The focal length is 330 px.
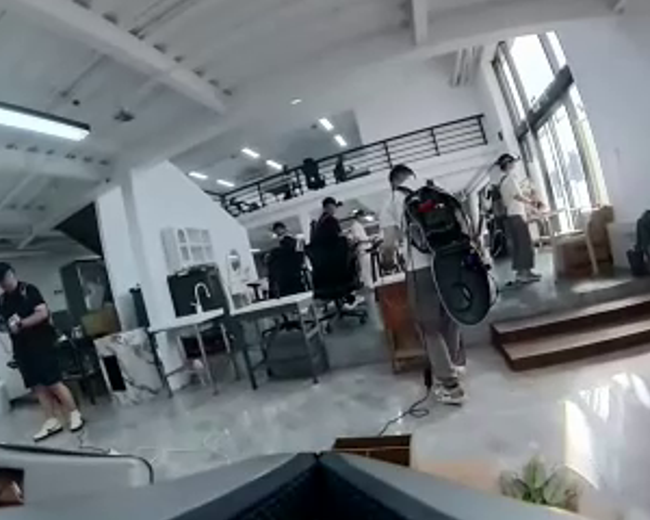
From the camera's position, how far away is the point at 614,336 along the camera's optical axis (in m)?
1.700

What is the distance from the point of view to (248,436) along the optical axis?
1.902 m

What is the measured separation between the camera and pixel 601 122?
2.715 meters

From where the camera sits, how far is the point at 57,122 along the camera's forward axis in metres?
1.917

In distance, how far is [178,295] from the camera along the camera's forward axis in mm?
3518

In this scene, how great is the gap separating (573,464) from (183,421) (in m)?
2.627

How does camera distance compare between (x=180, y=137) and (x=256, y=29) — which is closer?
(x=256, y=29)

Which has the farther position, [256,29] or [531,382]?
[256,29]

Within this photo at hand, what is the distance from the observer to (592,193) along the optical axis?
10.904 ft

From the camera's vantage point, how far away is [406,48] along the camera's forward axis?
2.465 metres

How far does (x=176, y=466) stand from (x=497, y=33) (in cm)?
394.8

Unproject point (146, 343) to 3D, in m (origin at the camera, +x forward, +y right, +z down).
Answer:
(3.321, -2.024, 0.915)

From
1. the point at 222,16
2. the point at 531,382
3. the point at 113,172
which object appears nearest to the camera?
the point at 531,382

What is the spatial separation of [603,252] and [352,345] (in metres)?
2.861

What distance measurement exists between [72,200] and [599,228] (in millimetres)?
6357

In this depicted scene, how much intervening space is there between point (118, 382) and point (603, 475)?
409.3cm

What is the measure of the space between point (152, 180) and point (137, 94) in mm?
1485

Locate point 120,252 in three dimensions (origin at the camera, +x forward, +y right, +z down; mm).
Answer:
(3890, -2693, -142)

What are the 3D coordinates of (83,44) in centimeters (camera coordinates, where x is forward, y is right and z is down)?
(171.2, -160.9, -150.0)

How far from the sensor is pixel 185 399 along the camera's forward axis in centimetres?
289.8

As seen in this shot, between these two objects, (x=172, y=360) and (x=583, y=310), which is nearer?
(x=583, y=310)

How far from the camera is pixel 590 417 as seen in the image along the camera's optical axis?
1.177m

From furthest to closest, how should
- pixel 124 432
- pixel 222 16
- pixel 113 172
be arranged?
pixel 113 172, pixel 124 432, pixel 222 16
